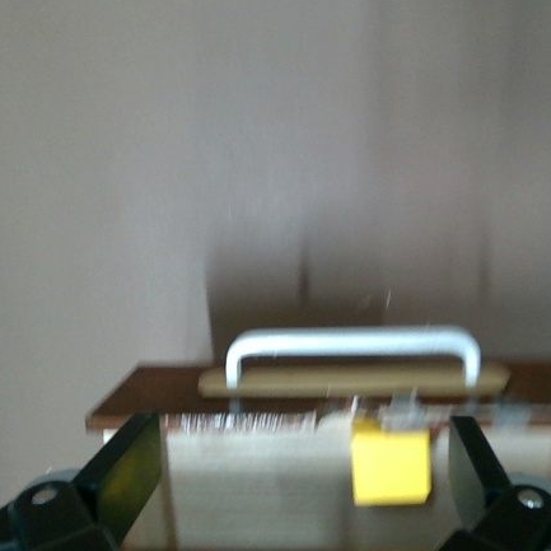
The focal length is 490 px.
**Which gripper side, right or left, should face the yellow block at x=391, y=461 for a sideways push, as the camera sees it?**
Right

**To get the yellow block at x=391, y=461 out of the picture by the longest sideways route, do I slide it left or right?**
Left

